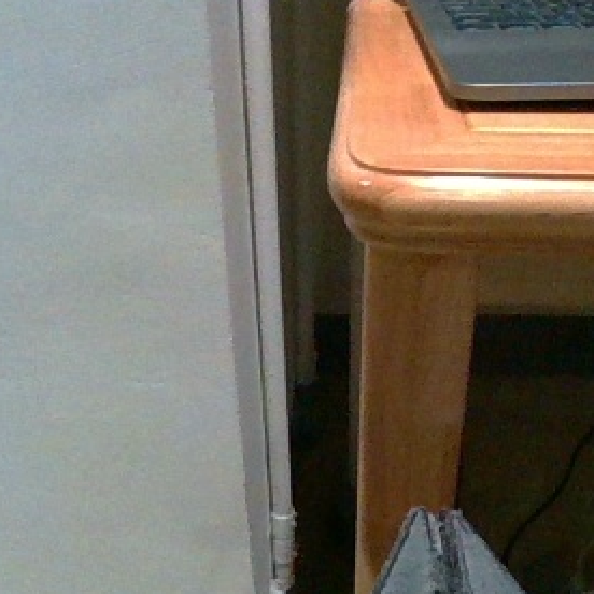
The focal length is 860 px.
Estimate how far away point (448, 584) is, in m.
0.084
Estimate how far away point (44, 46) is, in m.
0.540
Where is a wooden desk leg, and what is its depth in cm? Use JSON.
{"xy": [420, 295], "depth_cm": 29.3}
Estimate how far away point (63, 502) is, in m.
0.740
